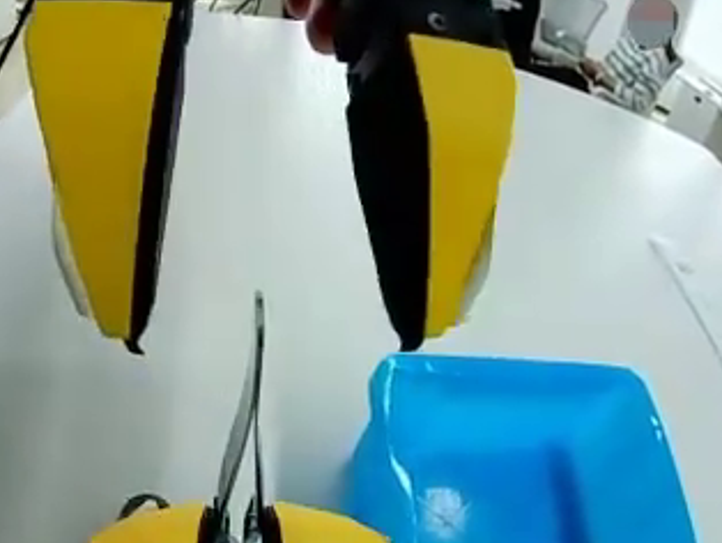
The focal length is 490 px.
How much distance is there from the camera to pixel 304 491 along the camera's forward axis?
16.3cm

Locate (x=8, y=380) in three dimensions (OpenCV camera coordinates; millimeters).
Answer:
(-140, 45, 155)

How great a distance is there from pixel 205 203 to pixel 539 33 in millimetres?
3256

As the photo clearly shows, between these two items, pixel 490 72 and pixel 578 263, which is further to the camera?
pixel 578 263

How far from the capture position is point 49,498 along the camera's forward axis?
0.129 metres

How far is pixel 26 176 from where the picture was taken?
25.3cm

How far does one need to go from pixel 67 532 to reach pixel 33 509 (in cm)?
1.6

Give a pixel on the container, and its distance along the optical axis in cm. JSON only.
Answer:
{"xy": [562, 488], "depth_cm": 18.7}

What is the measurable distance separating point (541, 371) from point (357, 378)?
0.080 meters

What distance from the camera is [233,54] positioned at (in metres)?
0.485

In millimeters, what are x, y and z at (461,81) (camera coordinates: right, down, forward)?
(17, -30, 72)

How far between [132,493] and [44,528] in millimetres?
34

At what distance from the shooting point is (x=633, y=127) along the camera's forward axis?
27.89 inches

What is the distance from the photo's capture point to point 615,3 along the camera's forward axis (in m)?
3.054

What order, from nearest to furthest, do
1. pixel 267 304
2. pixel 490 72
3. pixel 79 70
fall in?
pixel 79 70 → pixel 490 72 → pixel 267 304

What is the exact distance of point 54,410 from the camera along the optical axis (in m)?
0.154

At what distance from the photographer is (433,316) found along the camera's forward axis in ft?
0.245

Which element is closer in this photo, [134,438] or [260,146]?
[134,438]
